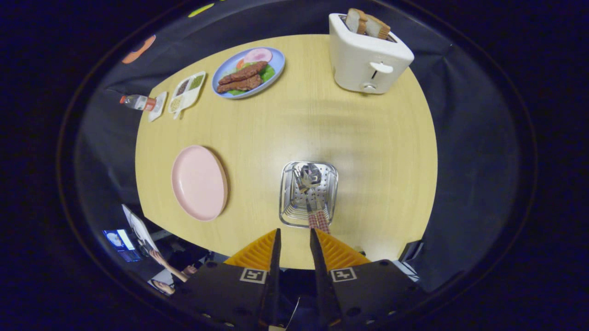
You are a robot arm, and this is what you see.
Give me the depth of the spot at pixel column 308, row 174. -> Close to 10.9 inches.
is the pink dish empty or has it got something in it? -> empty
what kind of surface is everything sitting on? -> light wood-look tabletop
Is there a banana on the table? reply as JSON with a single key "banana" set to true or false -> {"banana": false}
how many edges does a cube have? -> 12 edges
